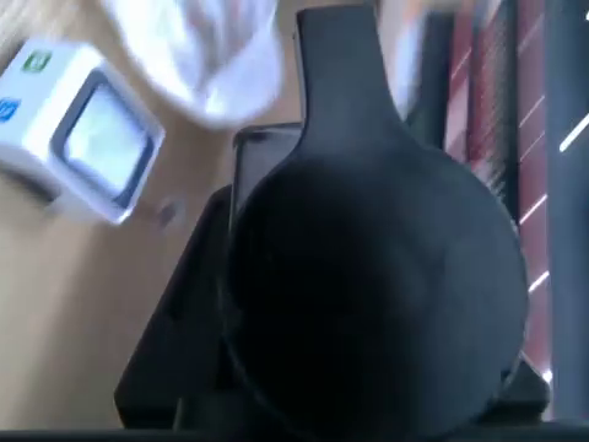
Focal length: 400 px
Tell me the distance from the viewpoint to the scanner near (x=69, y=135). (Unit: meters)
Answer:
Measured from the camera, the scanner near (x=69, y=135) is 0.272 m away.
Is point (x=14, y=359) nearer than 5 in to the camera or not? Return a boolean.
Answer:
false
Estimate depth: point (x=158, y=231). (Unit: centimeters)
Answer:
Point (x=158, y=231) has a depth from the camera of 49.6 cm.
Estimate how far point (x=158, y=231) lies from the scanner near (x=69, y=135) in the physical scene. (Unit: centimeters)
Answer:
Point (x=158, y=231) lies at a distance from the scanner near (x=69, y=135) of about 23.6 cm.
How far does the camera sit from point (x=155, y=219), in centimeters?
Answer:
Measured from the camera, point (x=155, y=219) is 48.2 cm away.
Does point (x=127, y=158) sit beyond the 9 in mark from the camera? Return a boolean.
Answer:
true
